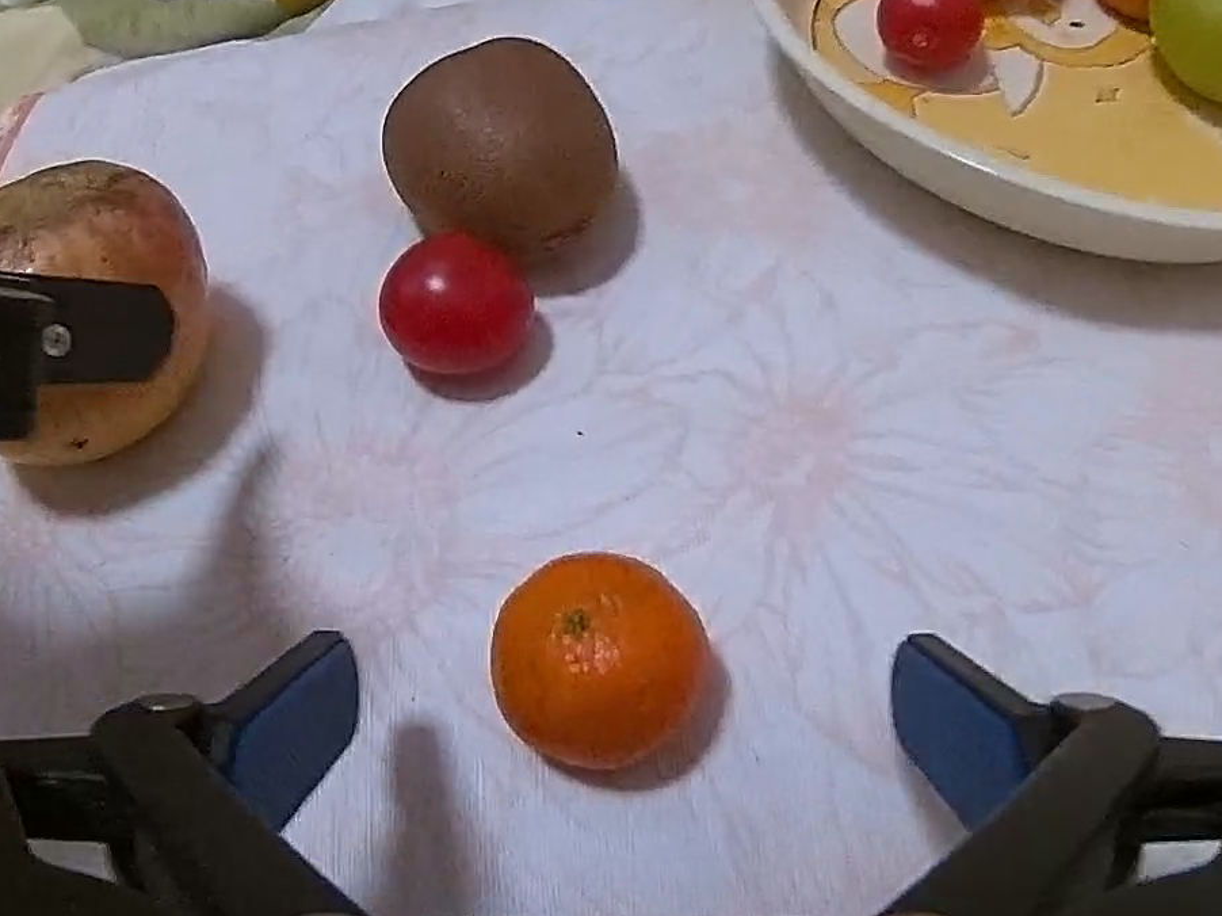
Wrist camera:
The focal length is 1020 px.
Q: Does the width of the brown kiwi at column 503, row 152 exceed 0.09 m? Return a boolean.
A: False
Q: Before the grasp: does the small red cherry tomato at column 457, row 305 fit within a 0.07 m grip aperture? Return a boolean.
A: True
Q: Find the depth of the small red cherry tomato at column 457, row 305. Give it in meters.
A: I'd say 0.209 m.
